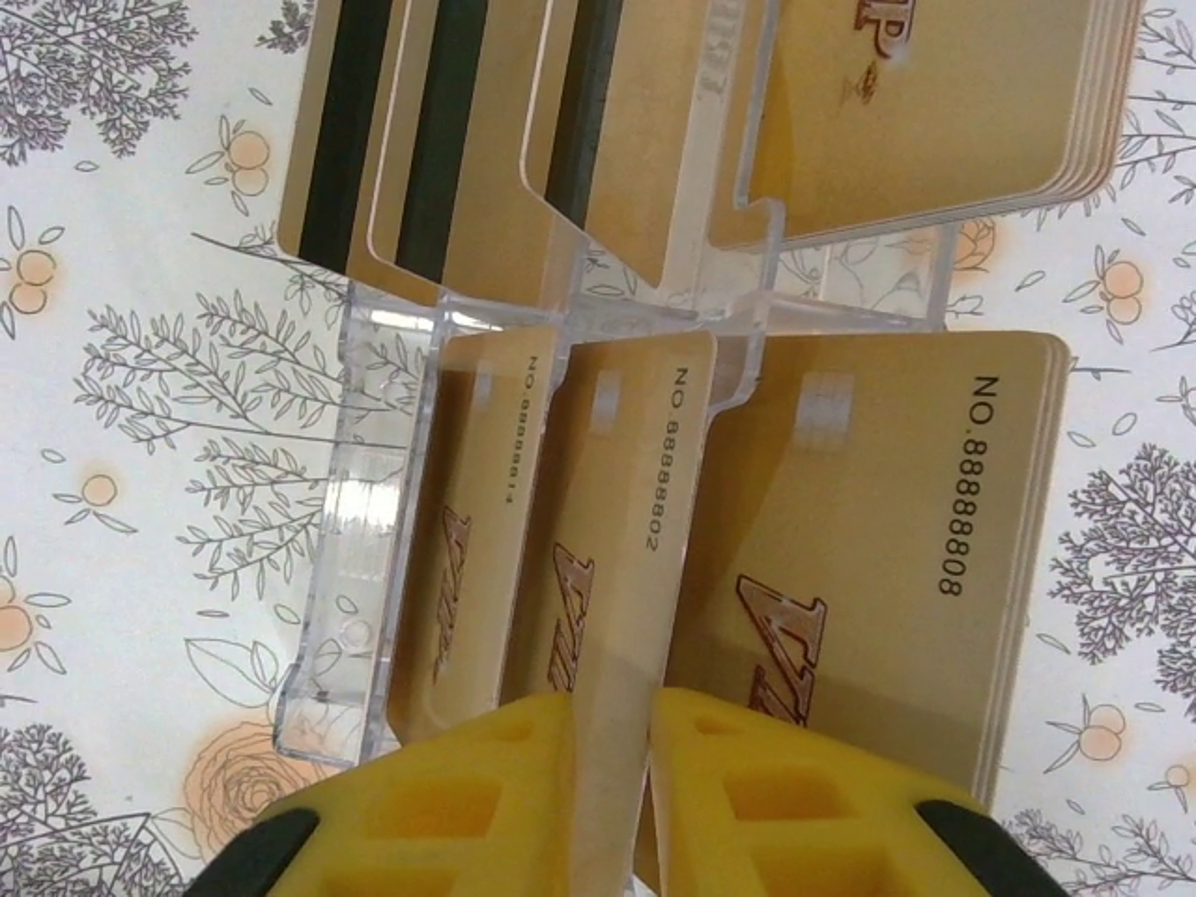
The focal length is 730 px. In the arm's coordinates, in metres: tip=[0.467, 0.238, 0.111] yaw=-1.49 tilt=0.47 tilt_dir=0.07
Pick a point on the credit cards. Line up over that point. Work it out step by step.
Credit cards: at (879, 542)
Where the gripper would land: (612, 716)
Error right in the picture ~ 0.032 m
Error up in the picture ~ 0.023 m
Picture right, in the arm's axes = (cos(yaw), sin(yaw)) = (cos(-1.49), sin(-1.49)) = (0.081, -0.997)
Picture up, in the arm's axes = (-sin(yaw), cos(yaw)) = (0.997, 0.081)
Move = error right * picture right + error up * picture up = 0.032 * (0.081, -0.997) + 0.023 * (0.997, 0.081) = (0.026, -0.030) m
Target = tip + move = (0.467, 0.238) + (0.026, -0.030) = (0.493, 0.208) m
Distance to move = sqrt(0.026**2 + (-0.030)**2) = 0.040 m
Lined up to begin with (within 0.02 m)? 0.040 >= 0.02, so no
